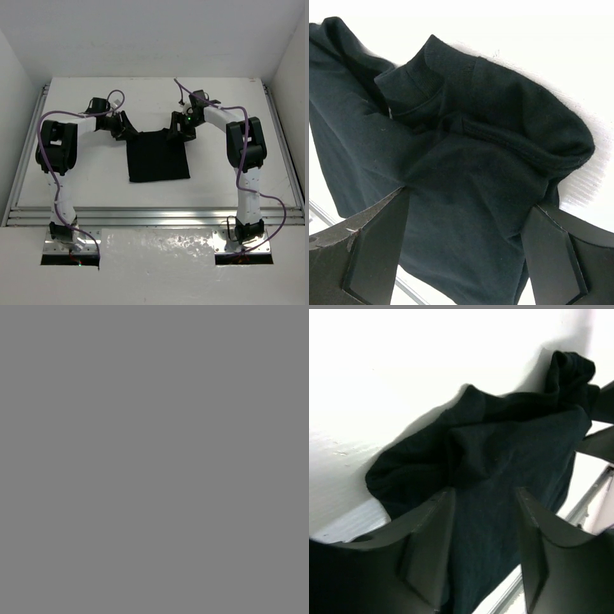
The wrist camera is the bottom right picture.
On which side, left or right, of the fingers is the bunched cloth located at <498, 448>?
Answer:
right
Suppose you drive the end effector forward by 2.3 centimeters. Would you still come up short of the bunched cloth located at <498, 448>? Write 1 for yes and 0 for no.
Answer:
1
